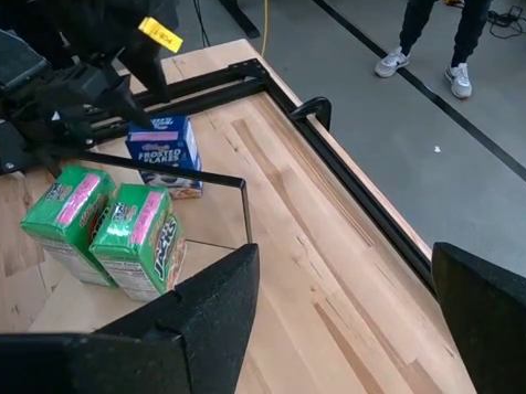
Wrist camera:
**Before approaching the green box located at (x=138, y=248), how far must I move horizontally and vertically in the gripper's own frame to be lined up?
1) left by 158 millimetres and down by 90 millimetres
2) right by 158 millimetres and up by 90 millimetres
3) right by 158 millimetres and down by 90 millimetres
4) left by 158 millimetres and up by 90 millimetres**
1) left by 158 millimetres and down by 90 millimetres

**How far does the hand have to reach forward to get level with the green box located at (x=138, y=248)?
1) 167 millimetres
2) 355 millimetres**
1) 167 millimetres

